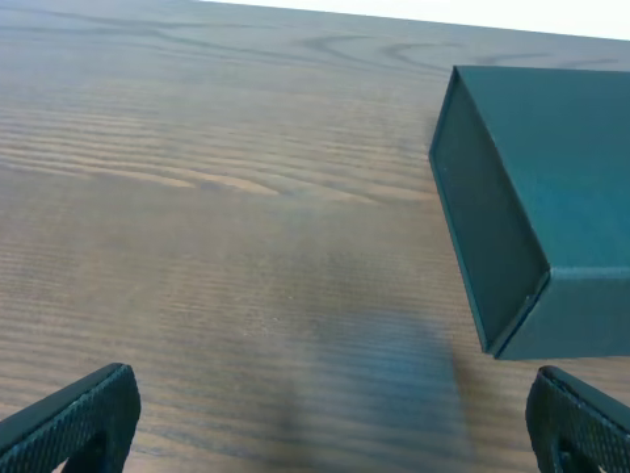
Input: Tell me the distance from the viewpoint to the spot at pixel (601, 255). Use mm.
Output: 180 millimeters
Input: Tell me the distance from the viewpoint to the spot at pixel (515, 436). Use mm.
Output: 208 millimeters
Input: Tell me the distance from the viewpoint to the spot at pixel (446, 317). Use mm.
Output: 253 millimeters
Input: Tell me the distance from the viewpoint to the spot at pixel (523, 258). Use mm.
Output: 197 millimeters
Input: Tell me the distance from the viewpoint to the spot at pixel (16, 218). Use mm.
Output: 293 millimeters
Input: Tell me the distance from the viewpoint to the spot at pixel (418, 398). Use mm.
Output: 220 millimeters
